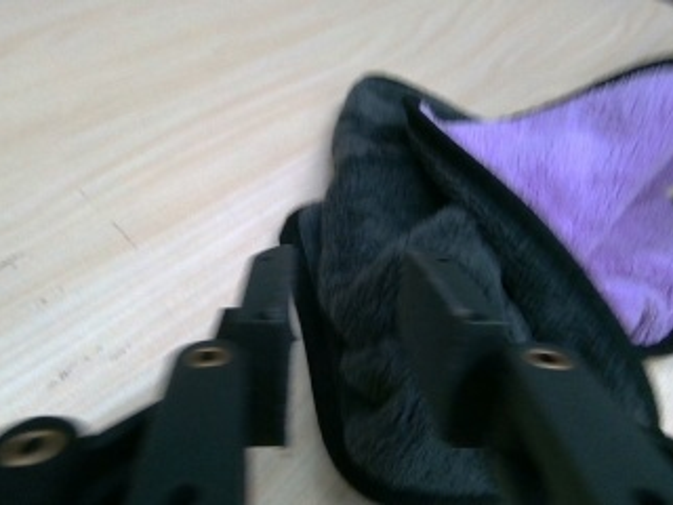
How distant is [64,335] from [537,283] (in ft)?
0.548

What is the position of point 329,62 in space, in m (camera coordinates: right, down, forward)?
(-0.005, -0.128, 0.306)

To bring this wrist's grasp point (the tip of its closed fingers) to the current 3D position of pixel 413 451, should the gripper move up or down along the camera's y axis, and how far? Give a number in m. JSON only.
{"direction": "down", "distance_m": 0.045}

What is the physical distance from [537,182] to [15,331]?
0.215 m

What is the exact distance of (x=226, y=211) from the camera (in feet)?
0.711

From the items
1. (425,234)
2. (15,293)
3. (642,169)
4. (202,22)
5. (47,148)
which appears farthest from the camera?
(202,22)

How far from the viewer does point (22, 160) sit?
215 mm

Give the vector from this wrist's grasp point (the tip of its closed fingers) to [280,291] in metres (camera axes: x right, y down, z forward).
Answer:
(-0.013, 0.000, -0.030)

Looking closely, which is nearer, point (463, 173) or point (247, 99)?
point (463, 173)

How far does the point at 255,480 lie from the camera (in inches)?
5.95

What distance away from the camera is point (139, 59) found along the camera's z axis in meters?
0.278

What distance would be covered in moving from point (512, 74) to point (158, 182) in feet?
0.844

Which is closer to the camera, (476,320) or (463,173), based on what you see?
(476,320)

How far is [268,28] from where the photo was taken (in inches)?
12.63

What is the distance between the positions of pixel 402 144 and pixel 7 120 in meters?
0.206

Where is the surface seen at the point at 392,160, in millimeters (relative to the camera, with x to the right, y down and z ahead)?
(24, -39, 198)

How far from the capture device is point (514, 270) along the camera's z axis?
142 millimetres

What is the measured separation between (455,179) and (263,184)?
10.2 cm

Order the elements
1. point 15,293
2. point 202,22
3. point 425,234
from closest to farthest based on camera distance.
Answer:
point 425,234 < point 15,293 < point 202,22

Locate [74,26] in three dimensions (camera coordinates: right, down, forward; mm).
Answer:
(-173, -149, 289)

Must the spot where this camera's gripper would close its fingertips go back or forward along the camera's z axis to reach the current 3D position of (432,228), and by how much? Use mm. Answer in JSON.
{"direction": "forward", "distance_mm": 42}

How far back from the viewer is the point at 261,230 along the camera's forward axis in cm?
21.4

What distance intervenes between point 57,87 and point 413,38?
24.3cm

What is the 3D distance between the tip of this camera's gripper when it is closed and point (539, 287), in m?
0.059

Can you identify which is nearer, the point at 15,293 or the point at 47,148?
the point at 15,293

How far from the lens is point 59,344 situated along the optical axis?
0.544 ft

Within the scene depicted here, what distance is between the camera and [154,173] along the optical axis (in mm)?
224
